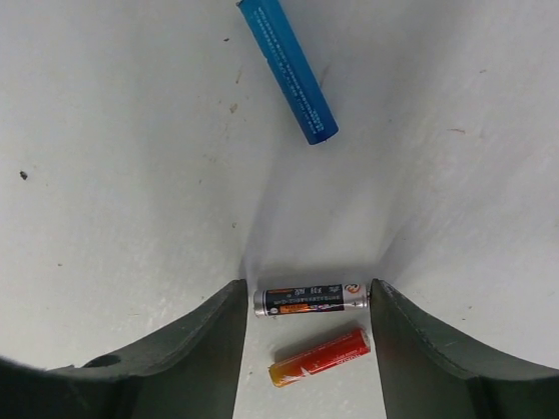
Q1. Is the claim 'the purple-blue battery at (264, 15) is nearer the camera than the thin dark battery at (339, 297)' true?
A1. yes

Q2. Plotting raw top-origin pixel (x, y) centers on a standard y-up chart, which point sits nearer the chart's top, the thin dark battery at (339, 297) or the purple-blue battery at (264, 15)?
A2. the thin dark battery

